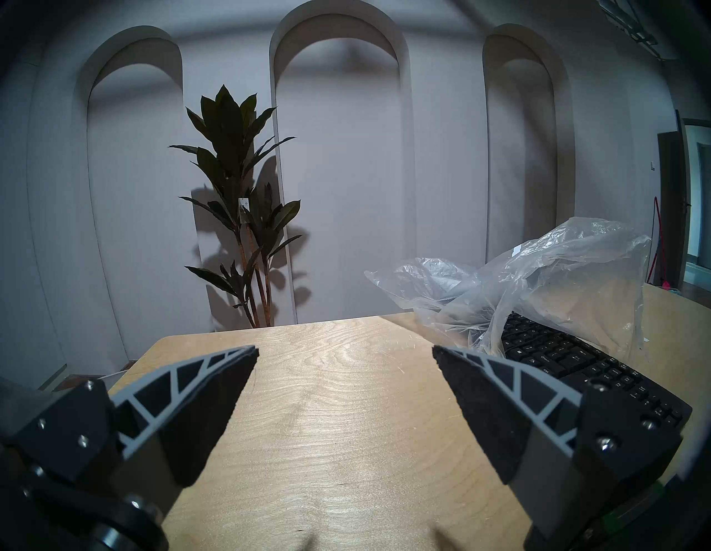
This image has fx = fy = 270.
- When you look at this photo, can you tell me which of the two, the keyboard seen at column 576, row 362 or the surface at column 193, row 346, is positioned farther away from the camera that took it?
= surface at column 193, row 346
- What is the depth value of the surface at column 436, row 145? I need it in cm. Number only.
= 155.0
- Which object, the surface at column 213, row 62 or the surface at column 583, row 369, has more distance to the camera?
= surface at column 213, row 62
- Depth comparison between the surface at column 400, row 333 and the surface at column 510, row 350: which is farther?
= surface at column 400, row 333
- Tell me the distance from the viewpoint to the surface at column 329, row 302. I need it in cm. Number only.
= 188.2
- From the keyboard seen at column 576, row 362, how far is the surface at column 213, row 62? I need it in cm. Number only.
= 188.9
